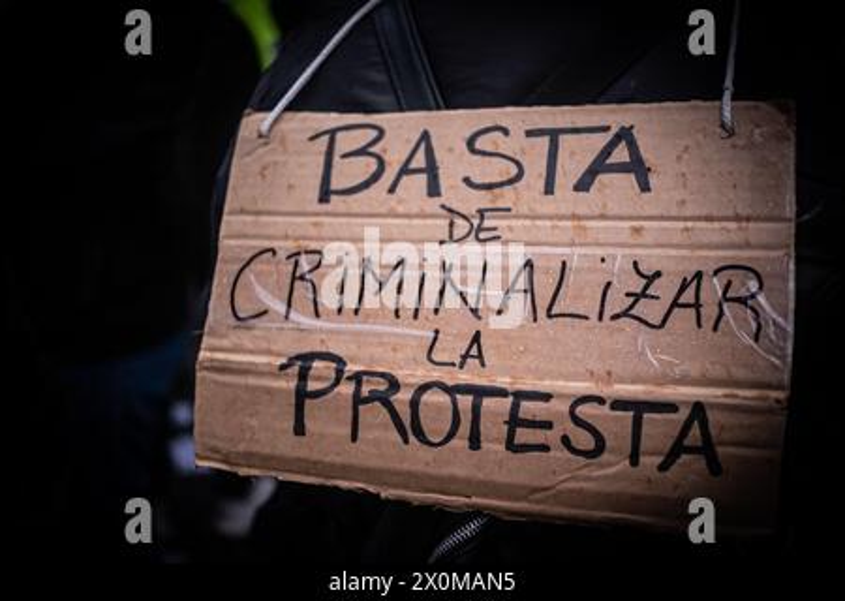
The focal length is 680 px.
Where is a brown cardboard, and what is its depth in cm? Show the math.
Pixel: (539, 357)
Edge pixels: (213, 312), (787, 312)
Size in pixels = 787 - 213 = 574 px
True size ≈ 39.0 cm
Distance from the camera = focal length · true size / size in pixels = 680 · 39.0 / 574 = 46.2 cm
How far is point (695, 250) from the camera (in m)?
0.442
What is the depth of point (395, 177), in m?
0.496
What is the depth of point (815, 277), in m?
0.452
